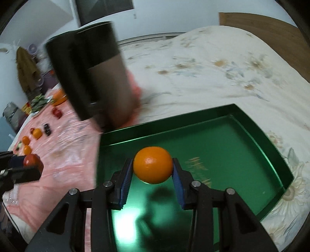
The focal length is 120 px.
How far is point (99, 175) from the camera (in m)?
0.155
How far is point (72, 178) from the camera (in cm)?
17.4
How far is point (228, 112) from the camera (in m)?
0.235
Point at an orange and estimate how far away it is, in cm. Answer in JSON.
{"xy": [153, 165], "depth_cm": 9.6}
